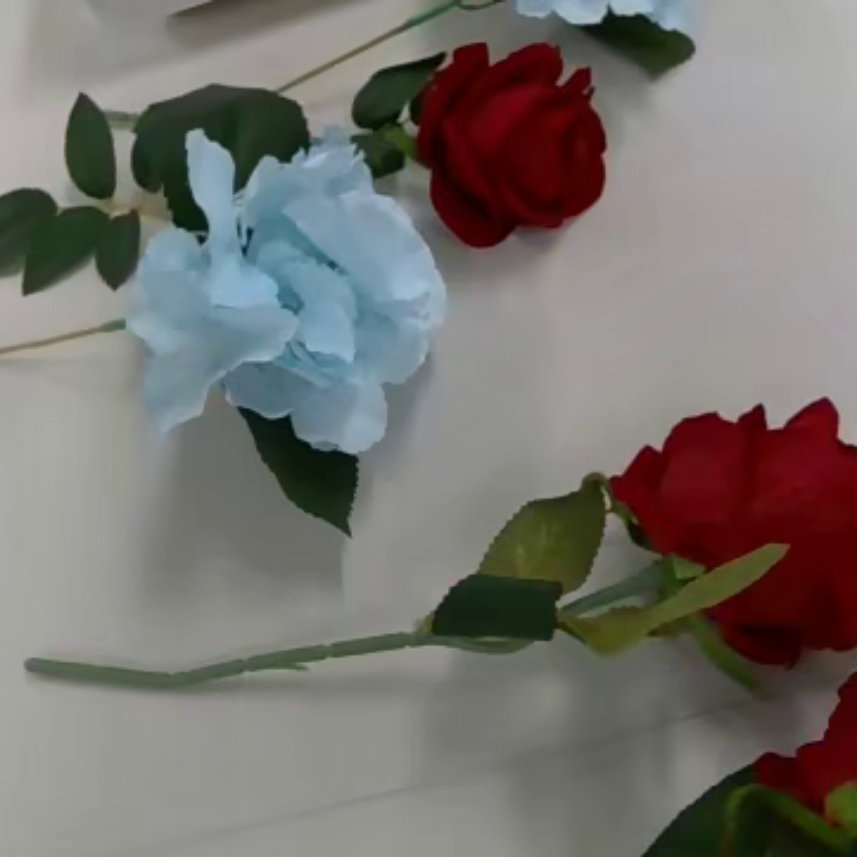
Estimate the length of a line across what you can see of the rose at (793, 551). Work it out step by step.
Physical size ≈ 7.8 cm
Opposite edges: (700, 416), (856, 643)
Size in the image = √((856 - 700)² + (643 - 416)²) = 275 px
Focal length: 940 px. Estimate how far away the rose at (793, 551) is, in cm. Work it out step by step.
Distance from the camera = focal length · physical size / size in the image = 940 · 7.8 / 275 = 26.7 cm
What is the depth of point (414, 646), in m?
0.33
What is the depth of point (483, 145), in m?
0.38
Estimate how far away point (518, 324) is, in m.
0.39
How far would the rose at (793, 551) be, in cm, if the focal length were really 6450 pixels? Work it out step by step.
Distance from the camera = focal length · physical size / size in the image = 6450 · 7.8 / 275 = 182.9 cm
